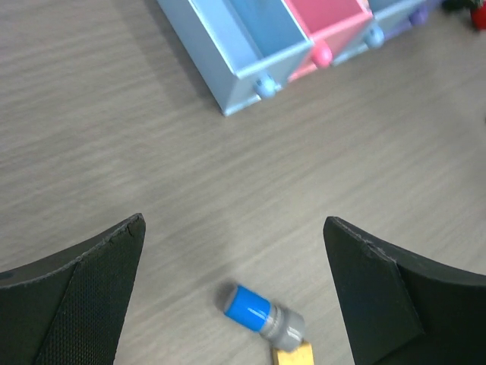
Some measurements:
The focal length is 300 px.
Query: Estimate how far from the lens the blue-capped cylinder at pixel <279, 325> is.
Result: 24.0 cm.
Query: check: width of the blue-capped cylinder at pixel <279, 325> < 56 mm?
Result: Yes.
